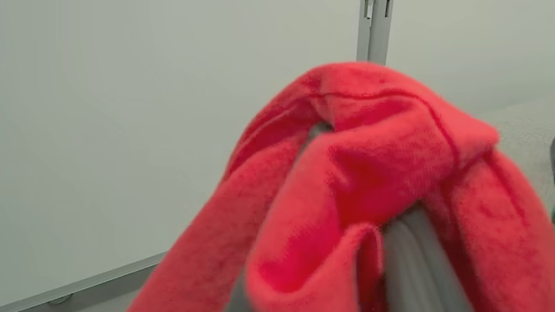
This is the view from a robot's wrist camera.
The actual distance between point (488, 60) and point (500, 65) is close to 0.062 m.
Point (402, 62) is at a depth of 0.820 m.
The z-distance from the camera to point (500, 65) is 0.992 m.
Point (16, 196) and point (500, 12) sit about 1.037 m from each other.
